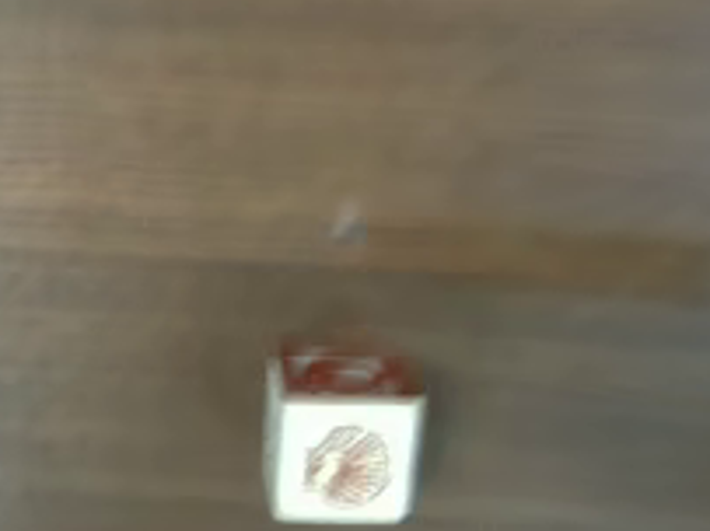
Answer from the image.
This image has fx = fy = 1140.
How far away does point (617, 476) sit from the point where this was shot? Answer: Approximately 29.8 centimeters.
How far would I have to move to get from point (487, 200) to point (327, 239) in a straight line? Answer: About 3.7 centimeters, straight-line.
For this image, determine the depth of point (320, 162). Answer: The camera is 26.2 centimeters from point (320, 162).
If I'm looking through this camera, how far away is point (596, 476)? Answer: Its depth is about 29.8 centimeters.
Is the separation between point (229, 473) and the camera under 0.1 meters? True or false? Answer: false
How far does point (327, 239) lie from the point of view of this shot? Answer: 26.8 centimeters.
